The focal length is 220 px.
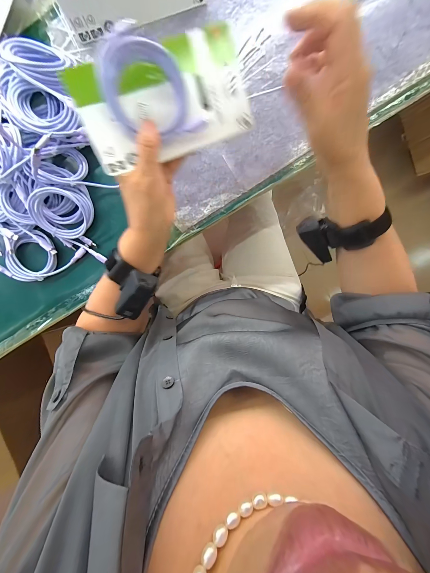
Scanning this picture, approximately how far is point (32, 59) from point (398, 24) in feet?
1.69

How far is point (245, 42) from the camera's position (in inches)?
12.79

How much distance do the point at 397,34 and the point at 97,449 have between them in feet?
2.06

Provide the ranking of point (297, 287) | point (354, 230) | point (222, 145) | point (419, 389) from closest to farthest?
point (419, 389), point (354, 230), point (222, 145), point (297, 287)

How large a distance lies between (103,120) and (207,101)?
11.5cm

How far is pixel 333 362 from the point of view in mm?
213

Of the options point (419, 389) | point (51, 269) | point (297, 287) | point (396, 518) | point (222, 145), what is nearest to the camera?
point (396, 518)

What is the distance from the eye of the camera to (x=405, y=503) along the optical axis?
12.6cm

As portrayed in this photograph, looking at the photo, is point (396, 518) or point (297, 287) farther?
point (297, 287)

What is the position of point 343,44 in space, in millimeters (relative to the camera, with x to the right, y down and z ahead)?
(104, -197, 180)

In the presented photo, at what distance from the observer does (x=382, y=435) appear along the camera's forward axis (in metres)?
0.15

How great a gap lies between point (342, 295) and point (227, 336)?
18.7cm

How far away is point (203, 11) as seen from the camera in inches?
12.92

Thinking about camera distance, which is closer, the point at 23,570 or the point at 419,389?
the point at 23,570

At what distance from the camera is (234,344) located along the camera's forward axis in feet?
0.81

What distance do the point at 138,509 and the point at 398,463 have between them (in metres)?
0.16

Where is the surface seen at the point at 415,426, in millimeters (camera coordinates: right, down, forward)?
(153, 107, 168)

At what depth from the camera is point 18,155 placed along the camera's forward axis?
0.31m

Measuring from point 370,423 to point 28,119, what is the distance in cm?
51.8

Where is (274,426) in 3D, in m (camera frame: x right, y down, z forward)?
(0.049, 0.117, 0.184)

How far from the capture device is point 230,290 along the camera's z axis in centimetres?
43.3

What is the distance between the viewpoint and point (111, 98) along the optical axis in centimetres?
21.9

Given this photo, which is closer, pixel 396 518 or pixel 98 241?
pixel 396 518
